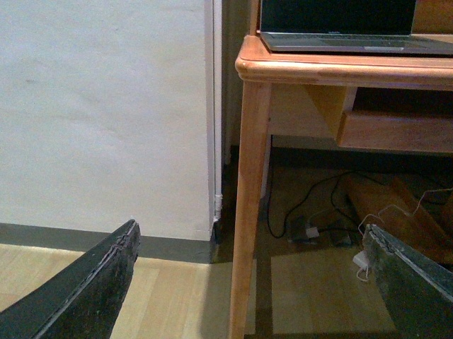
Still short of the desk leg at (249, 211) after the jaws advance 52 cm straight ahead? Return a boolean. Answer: False
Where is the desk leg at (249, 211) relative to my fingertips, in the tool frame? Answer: Right 3.1 cm, down 22.7 cm and forward 30.7 cm
